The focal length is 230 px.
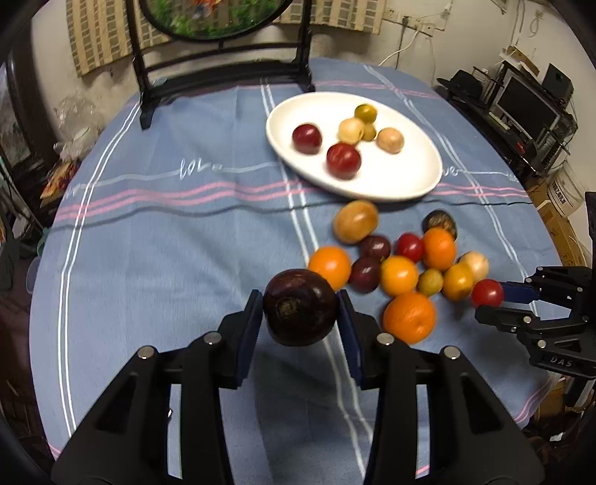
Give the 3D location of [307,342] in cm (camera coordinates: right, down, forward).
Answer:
(0.5, 5.6, 11.3)

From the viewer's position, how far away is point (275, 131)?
27.6 cm

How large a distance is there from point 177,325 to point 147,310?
1.45 inches

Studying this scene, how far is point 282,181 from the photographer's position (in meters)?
0.260

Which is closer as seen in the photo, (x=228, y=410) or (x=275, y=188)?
(x=228, y=410)

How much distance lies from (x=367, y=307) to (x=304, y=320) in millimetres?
109

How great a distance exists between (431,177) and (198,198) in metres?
0.293

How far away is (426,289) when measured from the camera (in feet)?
0.631

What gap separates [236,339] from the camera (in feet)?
0.259

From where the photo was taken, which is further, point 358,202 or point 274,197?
point 274,197

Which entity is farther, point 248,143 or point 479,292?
point 248,143

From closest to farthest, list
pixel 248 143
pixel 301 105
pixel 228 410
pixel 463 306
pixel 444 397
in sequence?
pixel 444 397, pixel 228 410, pixel 463 306, pixel 248 143, pixel 301 105

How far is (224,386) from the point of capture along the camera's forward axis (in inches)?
2.53

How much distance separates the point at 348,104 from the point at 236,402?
1.440 feet

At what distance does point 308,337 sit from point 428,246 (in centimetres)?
15.9

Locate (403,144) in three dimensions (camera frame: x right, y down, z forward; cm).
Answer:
(15.7, -13.7, 29.5)

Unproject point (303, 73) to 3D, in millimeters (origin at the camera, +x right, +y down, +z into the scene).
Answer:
(11, -345, 395)

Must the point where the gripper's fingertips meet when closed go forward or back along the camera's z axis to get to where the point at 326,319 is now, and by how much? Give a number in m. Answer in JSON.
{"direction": "back", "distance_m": 0.022}

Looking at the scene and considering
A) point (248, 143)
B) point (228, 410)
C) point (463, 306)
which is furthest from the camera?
point (248, 143)

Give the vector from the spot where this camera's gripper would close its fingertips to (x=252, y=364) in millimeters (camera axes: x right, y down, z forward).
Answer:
(-35, 67, 28)

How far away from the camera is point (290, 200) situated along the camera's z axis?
248 mm

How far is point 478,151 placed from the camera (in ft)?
1.143

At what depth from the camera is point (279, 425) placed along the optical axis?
5.07 inches

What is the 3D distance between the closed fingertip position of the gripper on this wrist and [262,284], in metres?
0.074

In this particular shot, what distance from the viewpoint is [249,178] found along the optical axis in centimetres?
26.3

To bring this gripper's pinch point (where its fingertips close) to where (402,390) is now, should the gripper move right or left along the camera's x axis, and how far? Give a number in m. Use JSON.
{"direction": "right", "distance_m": 0.031}

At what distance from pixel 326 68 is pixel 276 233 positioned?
51.2 cm
